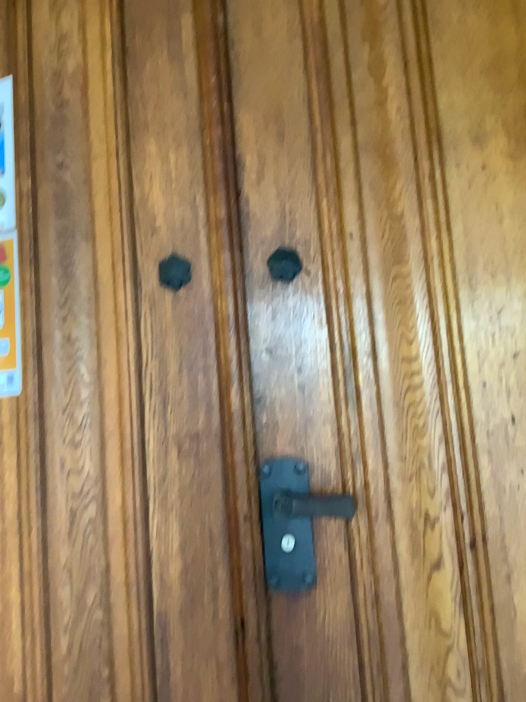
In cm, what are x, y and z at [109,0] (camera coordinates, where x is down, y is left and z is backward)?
(-68, 30, -122)

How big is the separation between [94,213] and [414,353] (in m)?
0.64

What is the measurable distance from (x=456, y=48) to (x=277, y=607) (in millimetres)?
1050

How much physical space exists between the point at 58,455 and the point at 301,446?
431mm

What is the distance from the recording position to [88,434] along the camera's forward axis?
3.78 ft

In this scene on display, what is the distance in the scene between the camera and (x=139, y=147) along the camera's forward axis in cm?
120

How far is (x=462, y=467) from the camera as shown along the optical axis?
3.51 feet

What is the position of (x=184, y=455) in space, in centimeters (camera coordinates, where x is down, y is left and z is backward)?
(19, 14, -113)

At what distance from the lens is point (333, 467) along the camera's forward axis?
1.11m

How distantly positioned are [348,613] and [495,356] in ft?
1.65

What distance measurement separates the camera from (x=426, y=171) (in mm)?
1122

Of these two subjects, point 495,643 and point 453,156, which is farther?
point 453,156

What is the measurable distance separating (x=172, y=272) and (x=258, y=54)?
17.7 inches

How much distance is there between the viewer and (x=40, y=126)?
1199mm

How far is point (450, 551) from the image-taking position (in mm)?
1059

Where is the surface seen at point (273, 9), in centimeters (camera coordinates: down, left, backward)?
(-65, -2, -120)

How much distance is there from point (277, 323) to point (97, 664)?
0.67 meters

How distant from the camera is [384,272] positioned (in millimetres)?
1134

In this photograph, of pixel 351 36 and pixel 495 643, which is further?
pixel 351 36

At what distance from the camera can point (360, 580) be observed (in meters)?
1.08

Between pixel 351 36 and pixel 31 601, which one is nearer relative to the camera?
pixel 31 601
